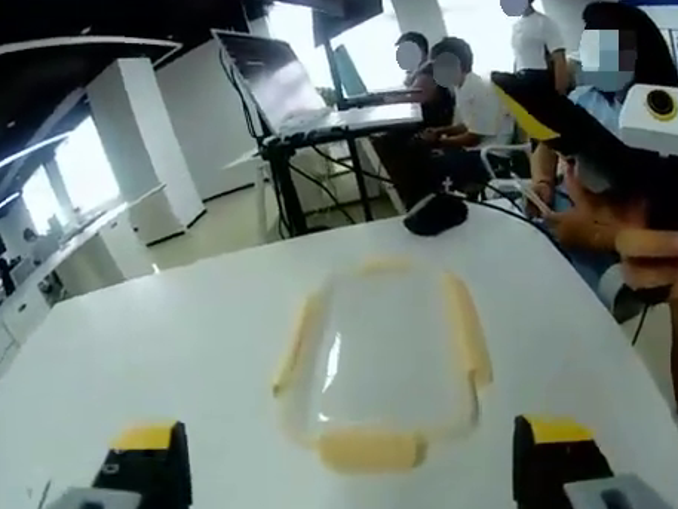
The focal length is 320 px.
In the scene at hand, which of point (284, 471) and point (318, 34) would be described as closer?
point (284, 471)

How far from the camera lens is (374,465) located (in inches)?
6.24

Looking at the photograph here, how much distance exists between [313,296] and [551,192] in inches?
24.79

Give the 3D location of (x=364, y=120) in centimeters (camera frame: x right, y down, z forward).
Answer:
(3.8, -21.0, 46.0)

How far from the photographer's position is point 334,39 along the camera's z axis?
1.18m

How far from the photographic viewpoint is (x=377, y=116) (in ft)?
1.66

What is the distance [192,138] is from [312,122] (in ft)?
13.75

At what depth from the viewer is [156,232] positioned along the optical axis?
3426mm

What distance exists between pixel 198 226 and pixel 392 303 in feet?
12.23

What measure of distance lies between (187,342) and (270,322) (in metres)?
0.11

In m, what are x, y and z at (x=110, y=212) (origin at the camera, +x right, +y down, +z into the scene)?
(-2.350, -0.480, 2.581)

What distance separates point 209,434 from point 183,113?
4670 millimetres

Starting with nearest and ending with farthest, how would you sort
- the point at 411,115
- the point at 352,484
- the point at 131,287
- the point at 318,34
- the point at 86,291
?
the point at 352,484 → the point at 411,115 → the point at 131,287 → the point at 318,34 → the point at 86,291

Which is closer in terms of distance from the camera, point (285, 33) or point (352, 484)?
point (352, 484)

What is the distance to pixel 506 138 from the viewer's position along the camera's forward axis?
1419 mm

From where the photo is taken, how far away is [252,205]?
11.440 feet

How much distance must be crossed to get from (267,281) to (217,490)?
269mm

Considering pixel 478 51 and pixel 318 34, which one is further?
pixel 478 51

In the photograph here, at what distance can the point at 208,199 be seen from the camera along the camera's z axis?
4.38 m

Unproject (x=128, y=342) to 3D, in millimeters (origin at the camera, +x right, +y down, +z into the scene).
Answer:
(-302, 118, 360)

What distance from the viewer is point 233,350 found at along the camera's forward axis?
0.29 metres

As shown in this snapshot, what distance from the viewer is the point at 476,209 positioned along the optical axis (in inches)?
16.19

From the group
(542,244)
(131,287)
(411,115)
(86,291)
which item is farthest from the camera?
(86,291)
